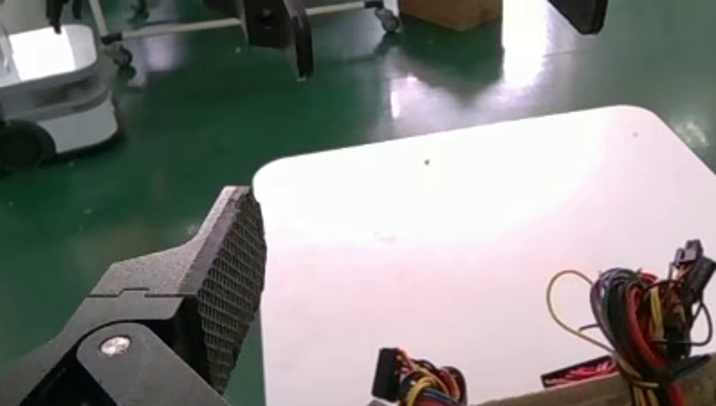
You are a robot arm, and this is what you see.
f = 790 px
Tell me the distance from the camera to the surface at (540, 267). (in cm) around 84.2 centimeters
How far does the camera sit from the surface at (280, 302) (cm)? around 84.2 centimeters
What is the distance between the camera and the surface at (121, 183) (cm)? around 213.7 centimeters
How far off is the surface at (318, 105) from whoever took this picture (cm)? around 241.2 centimeters
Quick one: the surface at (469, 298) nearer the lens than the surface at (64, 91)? yes
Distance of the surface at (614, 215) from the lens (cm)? around 90.1 centimeters
